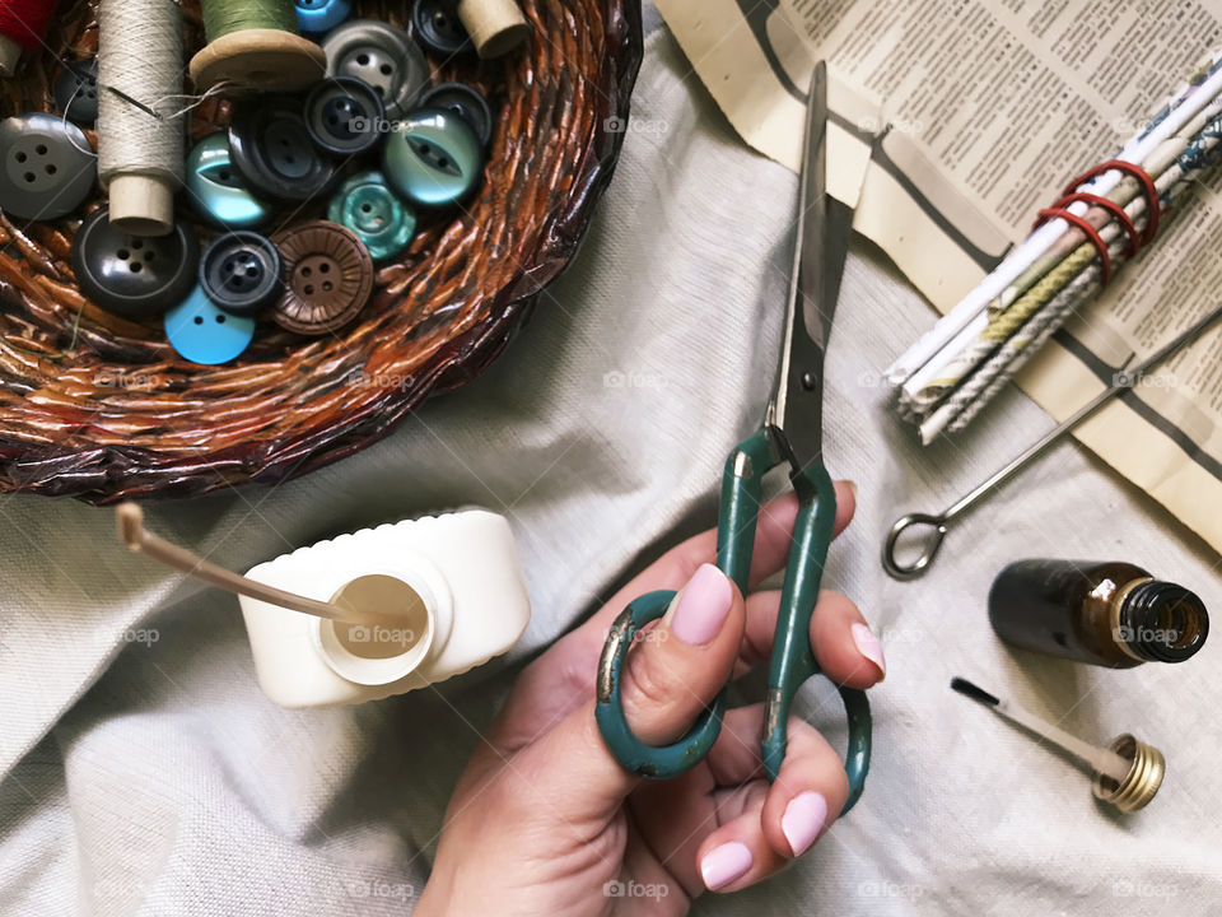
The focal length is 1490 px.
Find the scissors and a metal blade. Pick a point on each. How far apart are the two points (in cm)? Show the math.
Scissors: at (742, 507), depth ≈ 39.5 cm
Metal blade: at (811, 292), depth ≈ 41.2 cm
Offset in the image plane ≈ 6.3 cm
Depth offset = 41.2 − 39.5 = 1.7 cm
Distance = √(offset in the image plane² + depth offset²) = √(6.3² + 1.7²) = 6.5 cm
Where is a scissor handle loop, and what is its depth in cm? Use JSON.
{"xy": [615, 702], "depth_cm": 37.0}
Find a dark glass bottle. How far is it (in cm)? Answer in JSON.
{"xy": [1096, 611], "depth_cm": 42.6}
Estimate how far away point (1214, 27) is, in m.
0.454
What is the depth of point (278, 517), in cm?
41.9
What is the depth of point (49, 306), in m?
0.412
